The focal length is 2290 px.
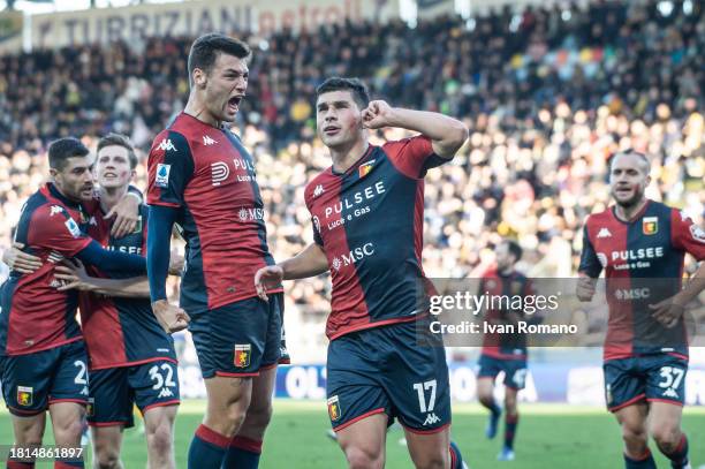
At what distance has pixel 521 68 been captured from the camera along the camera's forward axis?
50281 millimetres

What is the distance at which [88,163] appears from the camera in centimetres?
1473

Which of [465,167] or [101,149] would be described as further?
[465,167]

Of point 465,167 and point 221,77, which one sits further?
point 465,167

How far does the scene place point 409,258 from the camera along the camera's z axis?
41.2ft

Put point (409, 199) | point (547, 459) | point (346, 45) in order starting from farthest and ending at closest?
point (346, 45)
point (547, 459)
point (409, 199)

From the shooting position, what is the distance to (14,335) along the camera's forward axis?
1462 cm

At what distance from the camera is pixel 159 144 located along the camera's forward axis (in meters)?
12.7

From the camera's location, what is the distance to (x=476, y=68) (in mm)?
51469

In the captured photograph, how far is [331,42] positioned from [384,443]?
45462 mm

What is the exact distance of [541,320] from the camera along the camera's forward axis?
1502cm

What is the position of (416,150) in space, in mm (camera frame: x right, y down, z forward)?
(346, -456, 12398)

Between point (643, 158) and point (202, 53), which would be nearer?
point (202, 53)

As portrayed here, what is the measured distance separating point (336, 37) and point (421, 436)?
45446 millimetres

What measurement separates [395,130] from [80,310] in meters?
30.2

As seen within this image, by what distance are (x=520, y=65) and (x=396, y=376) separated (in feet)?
127

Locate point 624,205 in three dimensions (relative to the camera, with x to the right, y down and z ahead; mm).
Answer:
(2018, -213, 16953)

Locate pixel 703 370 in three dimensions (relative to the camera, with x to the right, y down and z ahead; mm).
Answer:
(4898, 1898, 31953)

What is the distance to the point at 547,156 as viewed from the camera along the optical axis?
42.1 meters

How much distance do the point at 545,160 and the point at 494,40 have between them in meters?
10.3

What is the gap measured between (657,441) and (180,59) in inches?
1798

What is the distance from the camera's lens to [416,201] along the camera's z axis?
41.4ft

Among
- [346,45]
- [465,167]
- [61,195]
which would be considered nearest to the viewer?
[61,195]
